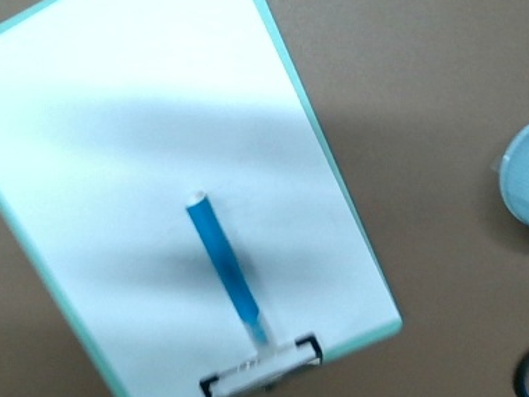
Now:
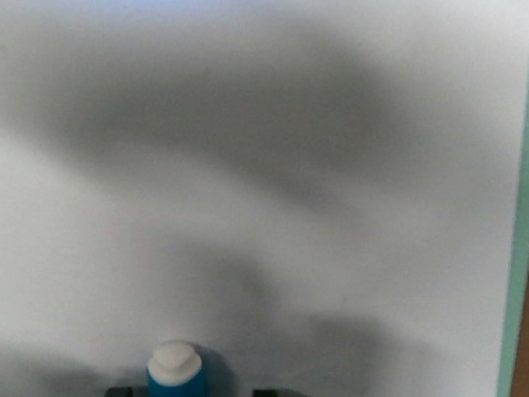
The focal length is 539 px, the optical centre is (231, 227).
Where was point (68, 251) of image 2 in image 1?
[137, 172]
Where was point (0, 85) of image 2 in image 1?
[91, 117]
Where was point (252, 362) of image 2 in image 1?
[226, 190]
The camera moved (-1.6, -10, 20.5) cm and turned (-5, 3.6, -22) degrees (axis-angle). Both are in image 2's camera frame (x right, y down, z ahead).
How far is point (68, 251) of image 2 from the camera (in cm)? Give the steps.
In image 1: (137, 172)
Lens distortion: small
Without the rotation = (137, 172) rotated by (5, -3.6, 22) degrees = (138, 85)
Shift in y = 85 - 251 = -166 px
Pixels from centre = 85 - 227 = -142 px
Depth = (focal length * move down - pixels from centre * move ahead) / shift = (539 * (-10) - (-142) * 20.5) / (-166) = (-5390 - (-2911)) / (-166) = -2479 / (-166) = 14.9 cm
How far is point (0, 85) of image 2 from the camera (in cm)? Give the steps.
In image 1: (91, 117)
Lens distortion: small
Without the rotation = (91, 117) rotated by (5, -3.6, 22) degrees = (114, 12)
Shift in x = 114 - 0 = 114 px
Pixels from centre = 114 - 231 = -117 px
Depth = (focal length * move right - pixels from centre * move ahead) / shift = (539 * (-1.6) - (-117) * 20.5) / 114 = (-862.4 - (-2398.5)) / 114 = 1536.1 / 114 = 13.5 cm
